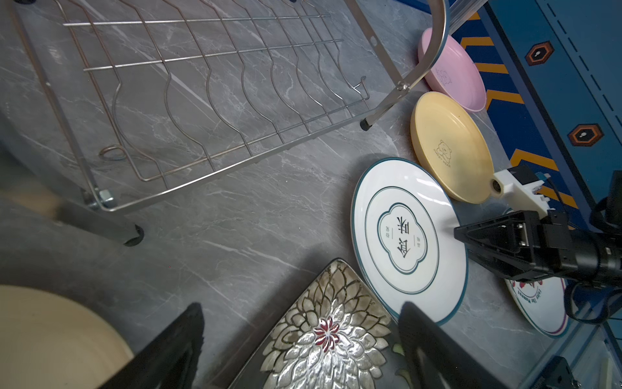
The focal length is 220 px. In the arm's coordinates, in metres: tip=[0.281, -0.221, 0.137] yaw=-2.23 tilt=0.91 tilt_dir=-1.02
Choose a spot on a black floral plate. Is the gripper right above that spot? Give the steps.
Black floral plate: pixel (323, 336)
Going straight down, the gripper lands at: (243, 298)
Gap right in the image ≈ 0.078 m
Gap up in the image ≈ -0.034 m
Image right, in the arm's axes = (cos(yaw), sin(yaw)) = (cos(-2.23), sin(-2.23)) = (-0.612, -0.790)
Image up, in the arm's axes = (-sin(yaw), cos(yaw)) = (0.790, -0.612)
Move = gap right · image right + gap up · image up = 0.078 · (-0.612, -0.790) + (-0.034) · (0.790, -0.612) = (-0.075, -0.041) m
Goal = tip + move = (0.281, -0.221) + (-0.075, -0.041) = (0.206, -0.262) m
Distance to move = √((-0.075)² + (-0.041)²) = 0.085 m
Lined up (within 0.02 m)? 0.085 ≥ 0.02, so no
